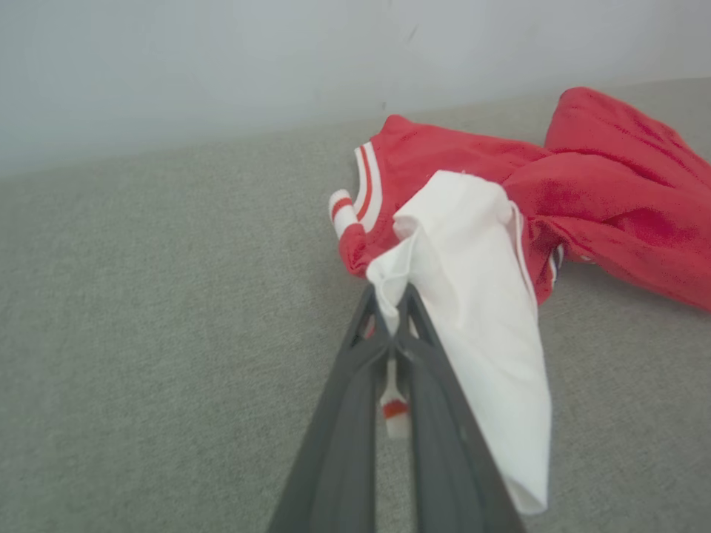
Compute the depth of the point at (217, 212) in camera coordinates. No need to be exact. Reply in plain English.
The camera is separated from the point at (217, 212) by 25 centimetres.
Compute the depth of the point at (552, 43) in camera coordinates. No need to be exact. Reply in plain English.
The camera is separated from the point at (552, 43) by 49 centimetres.
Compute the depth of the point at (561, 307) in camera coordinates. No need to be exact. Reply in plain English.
The camera is separated from the point at (561, 307) by 21 centimetres.
